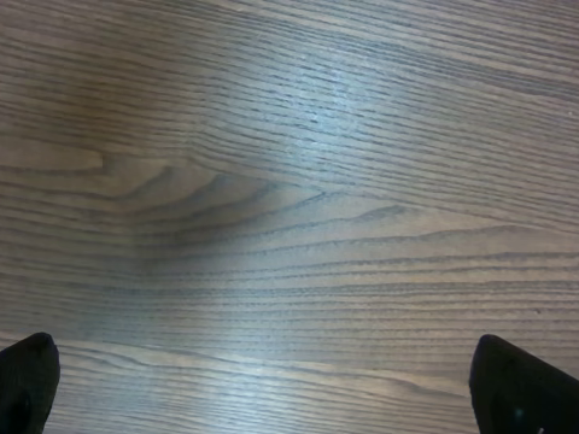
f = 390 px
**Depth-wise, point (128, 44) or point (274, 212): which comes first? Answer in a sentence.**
Between point (274, 212) and point (128, 44), the nearer to the camera turns out to be point (128, 44).

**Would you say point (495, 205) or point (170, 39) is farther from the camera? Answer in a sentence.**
Checking point (495, 205) against point (170, 39), the farther from the camera turns out to be point (495, 205).

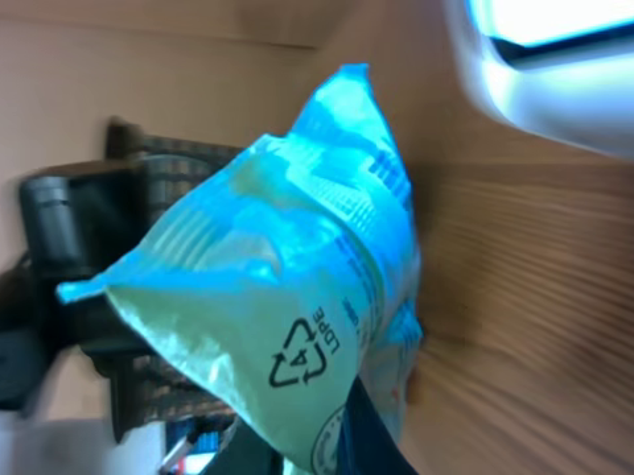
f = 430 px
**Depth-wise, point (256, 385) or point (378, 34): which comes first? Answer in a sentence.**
Between point (378, 34) and point (256, 385), the nearer to the camera turns out to be point (256, 385).

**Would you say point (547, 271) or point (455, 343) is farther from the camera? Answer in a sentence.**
Checking point (547, 271) against point (455, 343), the farther from the camera turns out to be point (455, 343).

